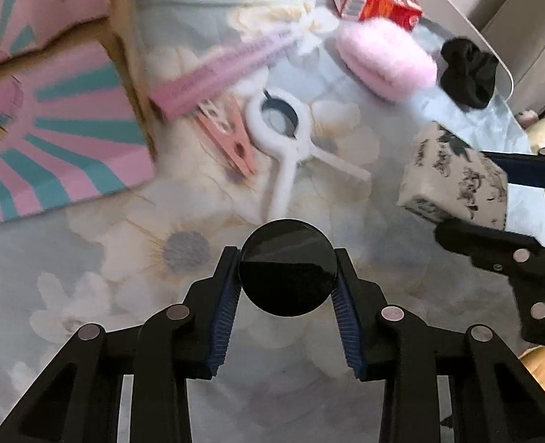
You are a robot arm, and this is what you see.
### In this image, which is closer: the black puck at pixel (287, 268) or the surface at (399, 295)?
The black puck at pixel (287, 268)

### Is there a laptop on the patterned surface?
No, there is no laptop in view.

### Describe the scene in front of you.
Your two dark gripper fingers reach over a grey surface with a pale floral pattern, with a round black object at their tips. Beyond it lie a white item with a ring-shaped end and some pink pieces, and a box with pink and teal stripes stands to the left. On the right, another black gripper or clamp holds a small, worn-looking block.

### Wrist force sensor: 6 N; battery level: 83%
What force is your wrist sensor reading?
The wrist force sensor reads 6 N.

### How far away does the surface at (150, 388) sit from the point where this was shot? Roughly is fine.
2 inches

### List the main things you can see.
Round black object, striped box, white ring-ended item, pink items, worn-looking block, black gripper fingers, floral-patterned surface.

